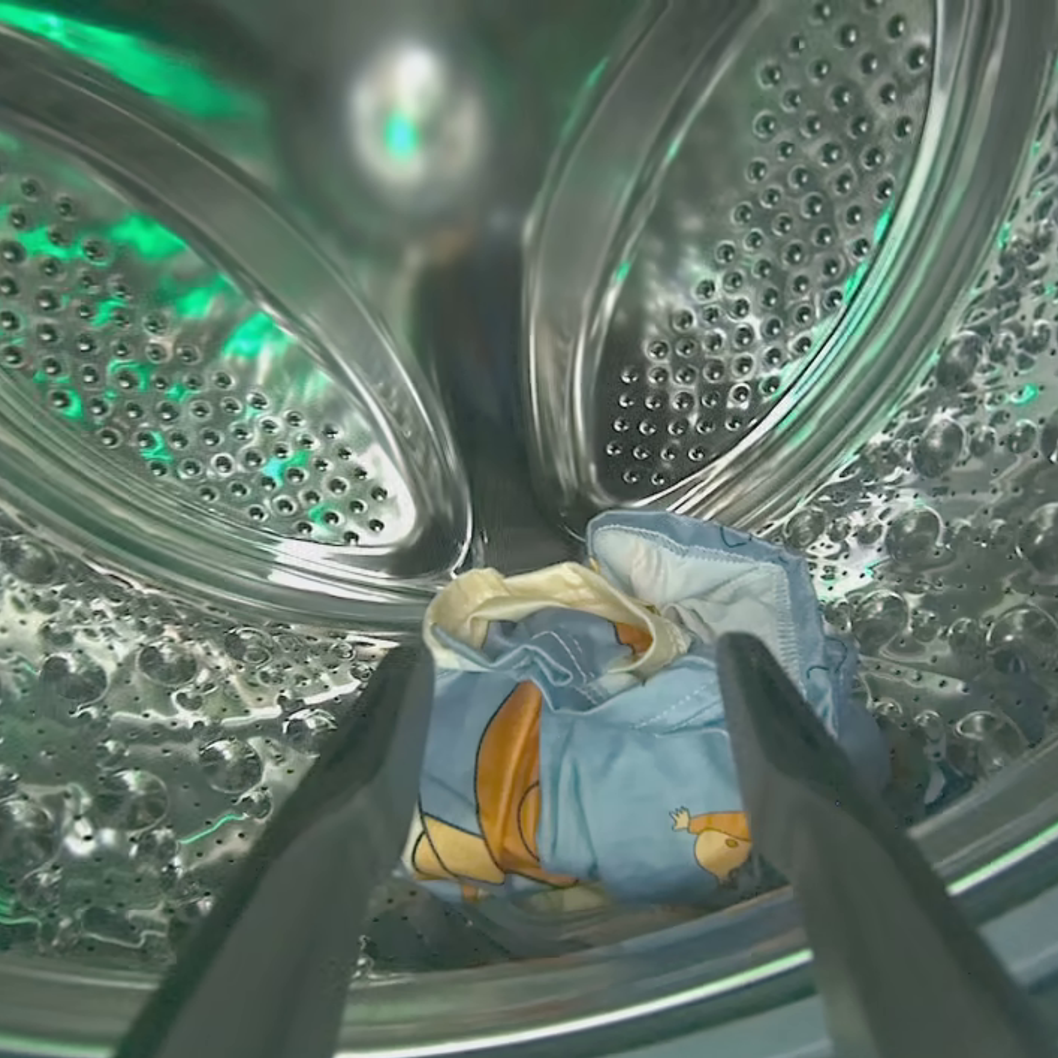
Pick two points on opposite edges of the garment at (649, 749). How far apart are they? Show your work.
True span ≈ 13.0 cm
Endpoints: (638, 905), (668, 512)
Apparent span = √((668 − 638)² + (905 − 512)²) = 394 px
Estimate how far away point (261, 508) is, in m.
0.402
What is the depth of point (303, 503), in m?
0.405
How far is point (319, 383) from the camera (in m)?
0.352
